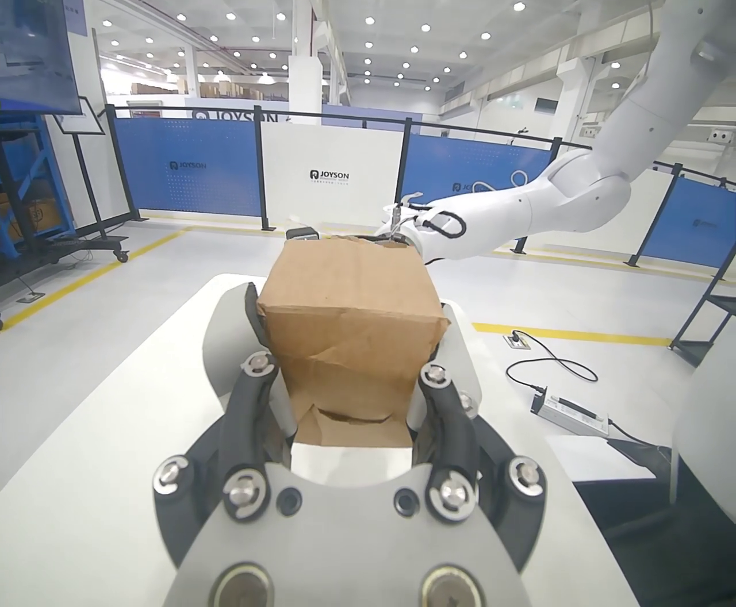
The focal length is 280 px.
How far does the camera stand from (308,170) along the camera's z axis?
9.128ft

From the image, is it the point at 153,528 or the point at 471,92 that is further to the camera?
the point at 471,92

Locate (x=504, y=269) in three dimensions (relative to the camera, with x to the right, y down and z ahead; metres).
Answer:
(1.482, -0.377, 2.631)

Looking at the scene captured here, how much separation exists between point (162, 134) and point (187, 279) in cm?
184.1

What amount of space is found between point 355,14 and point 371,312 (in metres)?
6.39

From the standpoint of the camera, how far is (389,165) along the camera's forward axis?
2715 mm

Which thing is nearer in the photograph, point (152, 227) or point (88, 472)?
point (88, 472)

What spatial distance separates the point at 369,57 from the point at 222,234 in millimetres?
5132

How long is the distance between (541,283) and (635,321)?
709 millimetres

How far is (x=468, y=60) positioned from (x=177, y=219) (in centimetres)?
624.2

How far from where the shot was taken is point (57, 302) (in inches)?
60.15

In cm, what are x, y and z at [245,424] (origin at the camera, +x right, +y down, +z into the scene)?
(-2.8, 3.1, 7.2)

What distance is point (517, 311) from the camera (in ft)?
6.38

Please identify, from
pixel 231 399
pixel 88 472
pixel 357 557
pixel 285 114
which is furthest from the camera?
pixel 285 114

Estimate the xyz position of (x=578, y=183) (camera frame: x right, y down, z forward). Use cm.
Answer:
(31.1, -17.2, 35.9)

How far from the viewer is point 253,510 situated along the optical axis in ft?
0.18

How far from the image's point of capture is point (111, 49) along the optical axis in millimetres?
3342

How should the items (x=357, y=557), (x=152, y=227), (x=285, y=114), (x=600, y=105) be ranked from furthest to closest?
1. (x=600, y=105)
2. (x=152, y=227)
3. (x=285, y=114)
4. (x=357, y=557)

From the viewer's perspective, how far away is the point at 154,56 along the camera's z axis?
3.63 m

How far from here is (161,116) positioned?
2666 mm

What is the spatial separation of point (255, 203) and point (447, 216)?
3.08m

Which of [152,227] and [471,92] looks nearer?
[152,227]

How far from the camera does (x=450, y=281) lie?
2.35m
